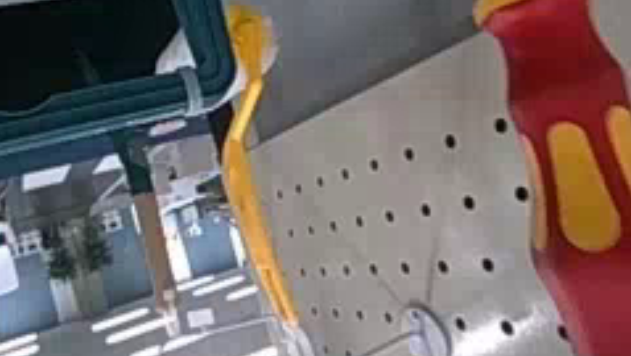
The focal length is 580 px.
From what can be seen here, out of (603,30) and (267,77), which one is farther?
(267,77)

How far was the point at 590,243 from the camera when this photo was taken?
0.120 metres

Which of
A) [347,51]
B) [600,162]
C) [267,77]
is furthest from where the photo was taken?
[267,77]

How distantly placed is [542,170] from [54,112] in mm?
137

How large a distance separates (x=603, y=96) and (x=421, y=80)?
0.503ft

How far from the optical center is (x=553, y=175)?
0.414 feet

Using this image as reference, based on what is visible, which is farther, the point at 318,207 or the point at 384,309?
the point at 318,207

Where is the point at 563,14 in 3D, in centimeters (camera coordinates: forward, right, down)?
(12.3, 5.0, -3.4)

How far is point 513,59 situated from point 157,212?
0.338 meters

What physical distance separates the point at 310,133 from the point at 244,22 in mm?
126

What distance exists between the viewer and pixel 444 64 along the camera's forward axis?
25.8 centimetres

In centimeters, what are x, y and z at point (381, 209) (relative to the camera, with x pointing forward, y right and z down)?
(31.9, 3.5, 1.7)

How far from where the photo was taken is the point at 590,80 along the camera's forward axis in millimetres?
121

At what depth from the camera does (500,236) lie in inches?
9.99

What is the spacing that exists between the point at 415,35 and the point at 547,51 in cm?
19.9

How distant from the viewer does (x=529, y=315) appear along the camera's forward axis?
0.252 m

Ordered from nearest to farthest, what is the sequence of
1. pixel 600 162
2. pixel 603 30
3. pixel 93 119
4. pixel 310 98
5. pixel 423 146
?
pixel 600 162 < pixel 93 119 < pixel 603 30 < pixel 423 146 < pixel 310 98

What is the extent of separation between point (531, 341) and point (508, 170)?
0.074m

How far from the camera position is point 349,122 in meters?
0.324

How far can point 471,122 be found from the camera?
253mm

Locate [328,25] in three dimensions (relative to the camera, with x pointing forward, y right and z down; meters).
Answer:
(0.381, 0.008, -0.102)

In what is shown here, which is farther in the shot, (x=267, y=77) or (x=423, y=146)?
(x=267, y=77)

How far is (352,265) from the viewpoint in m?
0.356
